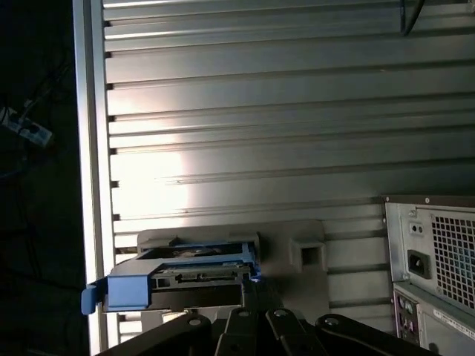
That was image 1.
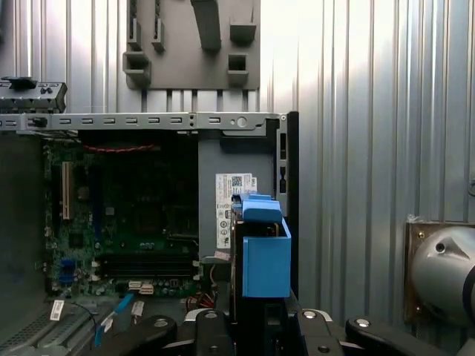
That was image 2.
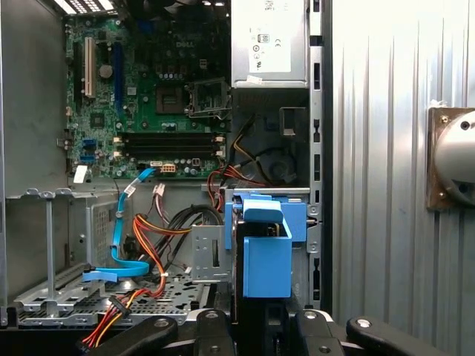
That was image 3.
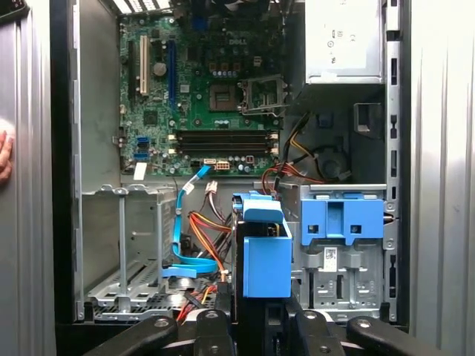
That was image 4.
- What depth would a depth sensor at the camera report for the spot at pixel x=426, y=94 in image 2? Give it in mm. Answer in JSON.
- {"answer_mm": 466}
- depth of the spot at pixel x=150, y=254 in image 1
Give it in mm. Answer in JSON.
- {"answer_mm": 276}
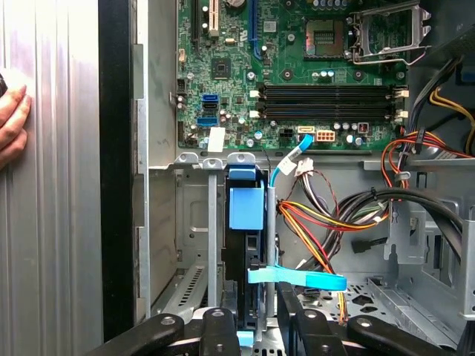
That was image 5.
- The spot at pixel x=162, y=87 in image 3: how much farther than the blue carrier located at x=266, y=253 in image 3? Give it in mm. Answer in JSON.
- {"answer_mm": 319}
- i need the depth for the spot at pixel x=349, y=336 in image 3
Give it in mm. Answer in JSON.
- {"answer_mm": 102}
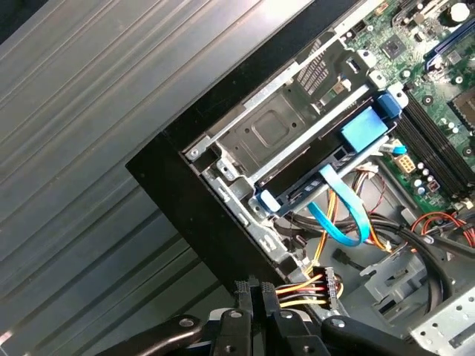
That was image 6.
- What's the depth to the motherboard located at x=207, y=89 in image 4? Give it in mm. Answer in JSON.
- {"answer_mm": 440}
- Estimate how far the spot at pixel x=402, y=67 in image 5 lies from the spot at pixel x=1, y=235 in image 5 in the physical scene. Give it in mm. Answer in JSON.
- {"answer_mm": 507}
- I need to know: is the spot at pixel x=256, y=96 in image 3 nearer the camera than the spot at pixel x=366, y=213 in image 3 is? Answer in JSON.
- {"answer": true}
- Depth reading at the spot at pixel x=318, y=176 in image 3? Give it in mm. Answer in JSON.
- {"answer_mm": 295}
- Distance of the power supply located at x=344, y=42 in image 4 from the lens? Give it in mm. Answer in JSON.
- {"answer_mm": 299}
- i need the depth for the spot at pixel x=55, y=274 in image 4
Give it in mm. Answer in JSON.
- {"answer_mm": 292}
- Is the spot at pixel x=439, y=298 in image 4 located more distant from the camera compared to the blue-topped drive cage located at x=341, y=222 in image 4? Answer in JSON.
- {"answer": true}
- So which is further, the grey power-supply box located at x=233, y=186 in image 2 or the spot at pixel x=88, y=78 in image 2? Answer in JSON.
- {"answer": "spot at pixel x=88, y=78 in image 2"}
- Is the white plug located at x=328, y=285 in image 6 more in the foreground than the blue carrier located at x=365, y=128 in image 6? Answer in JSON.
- {"answer": true}
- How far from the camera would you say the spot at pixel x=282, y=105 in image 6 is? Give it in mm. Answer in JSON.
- {"answer_mm": 356}
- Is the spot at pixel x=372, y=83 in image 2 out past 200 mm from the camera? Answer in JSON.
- {"answer": true}
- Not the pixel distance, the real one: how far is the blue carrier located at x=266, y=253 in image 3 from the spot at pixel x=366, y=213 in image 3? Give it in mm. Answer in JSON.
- {"answer_mm": 398}
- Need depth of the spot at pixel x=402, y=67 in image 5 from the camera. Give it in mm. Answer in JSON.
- {"answer_mm": 306}
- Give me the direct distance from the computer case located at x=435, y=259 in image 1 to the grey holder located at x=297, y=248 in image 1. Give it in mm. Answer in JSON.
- {"answer_mm": 131}
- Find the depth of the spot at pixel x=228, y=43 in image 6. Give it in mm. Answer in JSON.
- {"answer_mm": 362}
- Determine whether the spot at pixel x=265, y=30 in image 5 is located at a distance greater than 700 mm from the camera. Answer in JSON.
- {"answer": false}
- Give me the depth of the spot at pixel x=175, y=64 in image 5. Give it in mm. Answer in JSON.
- {"answer_mm": 318}
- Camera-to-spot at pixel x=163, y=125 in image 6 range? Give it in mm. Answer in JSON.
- {"answer_mm": 372}
